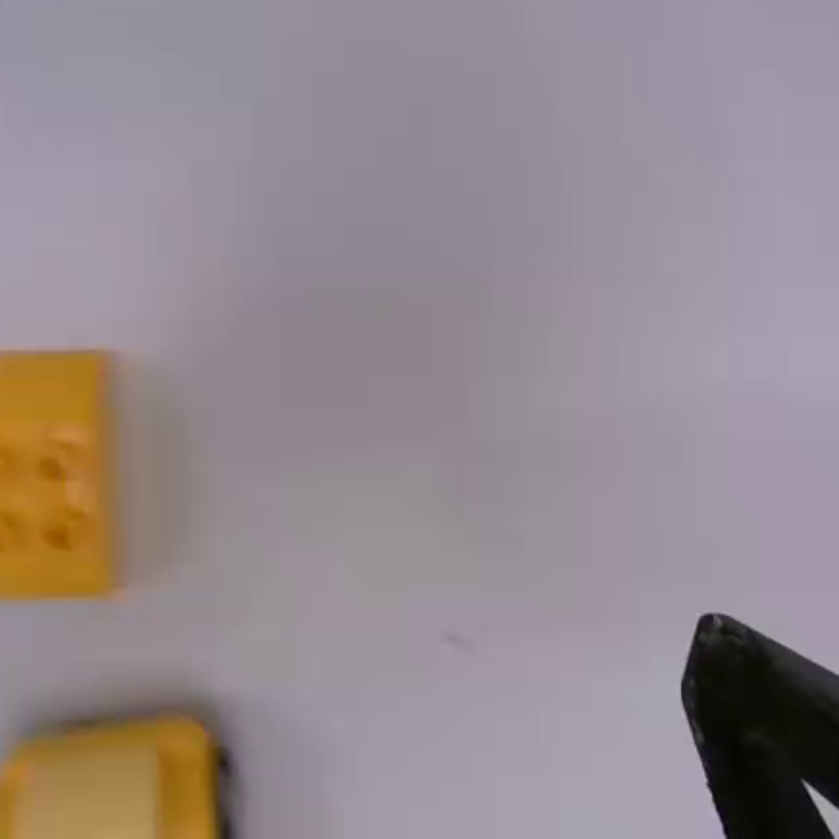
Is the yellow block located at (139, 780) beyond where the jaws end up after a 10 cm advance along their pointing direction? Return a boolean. false
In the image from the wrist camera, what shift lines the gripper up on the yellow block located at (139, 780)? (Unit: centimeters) 4.1 cm to the left and 8.5 cm down
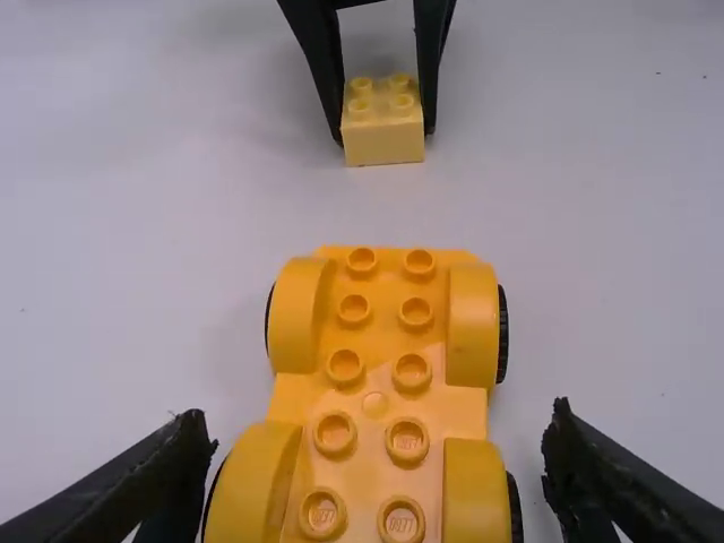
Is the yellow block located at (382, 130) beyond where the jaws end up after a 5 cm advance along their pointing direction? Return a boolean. true
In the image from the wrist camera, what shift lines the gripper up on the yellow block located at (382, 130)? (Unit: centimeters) 0.4 cm to the right and 4.8 cm up
